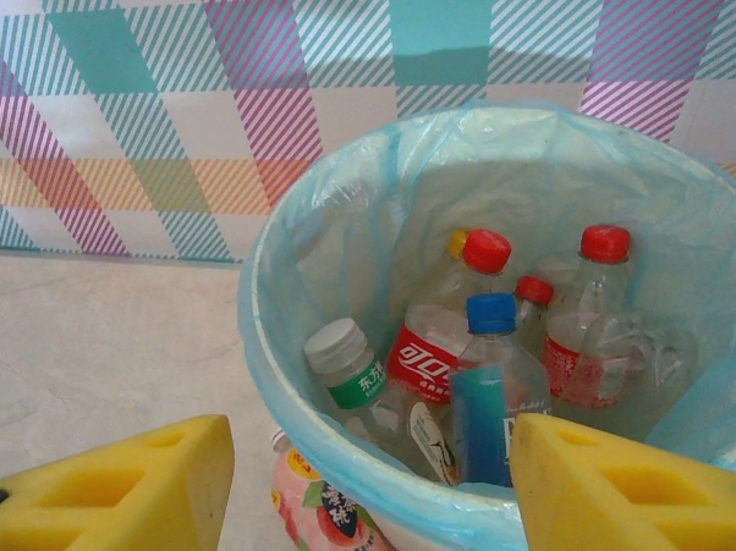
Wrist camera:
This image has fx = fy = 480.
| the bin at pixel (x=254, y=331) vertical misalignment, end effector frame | down 2.3 inches |
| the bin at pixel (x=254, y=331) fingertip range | 5.7 inches |
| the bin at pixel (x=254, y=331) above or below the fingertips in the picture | above |
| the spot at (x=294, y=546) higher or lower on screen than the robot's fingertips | lower |
